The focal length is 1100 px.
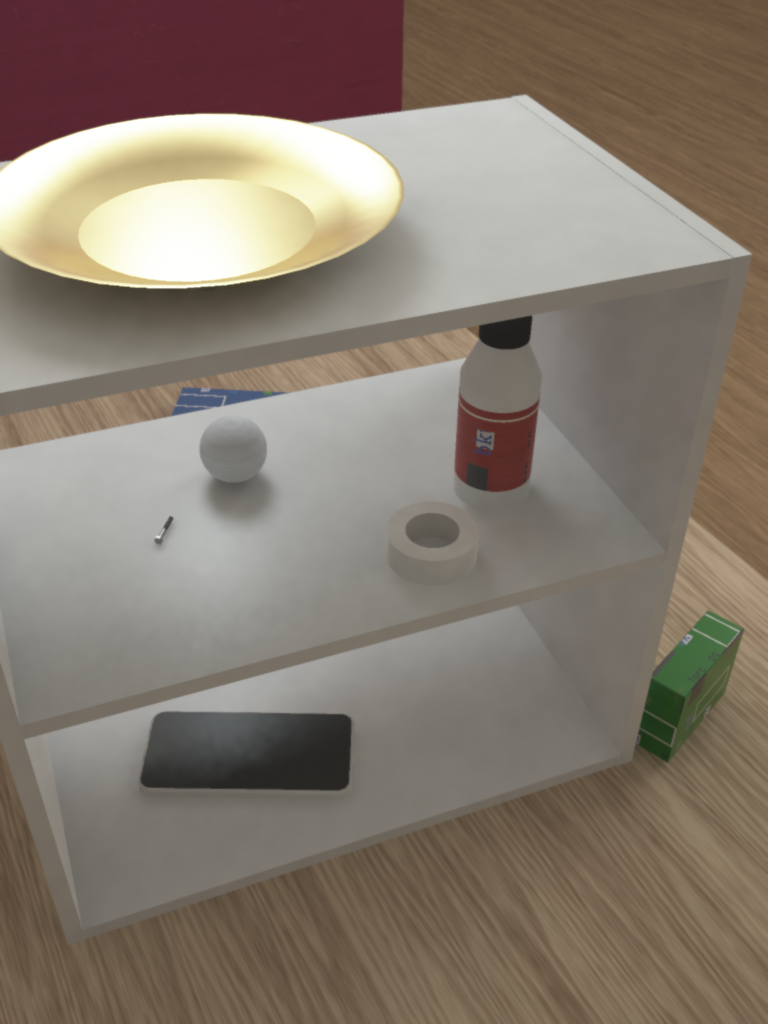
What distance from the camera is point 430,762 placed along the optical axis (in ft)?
2.537

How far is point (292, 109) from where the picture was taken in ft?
3.950

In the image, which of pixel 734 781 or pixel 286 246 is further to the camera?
pixel 734 781

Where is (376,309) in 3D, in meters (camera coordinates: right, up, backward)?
(-0.003, 0.091, -0.495)

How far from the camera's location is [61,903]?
649 millimetres

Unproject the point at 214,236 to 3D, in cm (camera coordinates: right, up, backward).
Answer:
(-8.3, 13.6, -54.2)

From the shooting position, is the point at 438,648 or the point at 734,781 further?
the point at 438,648

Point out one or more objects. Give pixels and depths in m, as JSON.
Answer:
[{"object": "plate", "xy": [194, 201], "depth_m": 0.574}, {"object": "phone", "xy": [248, 755], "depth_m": 0.766}]

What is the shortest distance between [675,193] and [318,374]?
2.316m

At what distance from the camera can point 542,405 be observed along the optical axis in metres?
0.772

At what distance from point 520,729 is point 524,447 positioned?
0.237 meters

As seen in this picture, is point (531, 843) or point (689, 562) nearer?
point (531, 843)

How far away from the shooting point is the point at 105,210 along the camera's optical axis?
565 millimetres

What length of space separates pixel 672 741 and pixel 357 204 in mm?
441

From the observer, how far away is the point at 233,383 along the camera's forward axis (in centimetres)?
117.1

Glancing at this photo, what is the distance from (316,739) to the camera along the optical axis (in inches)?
30.62

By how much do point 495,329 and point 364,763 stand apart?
0.327 meters

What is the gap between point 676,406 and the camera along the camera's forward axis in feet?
2.013
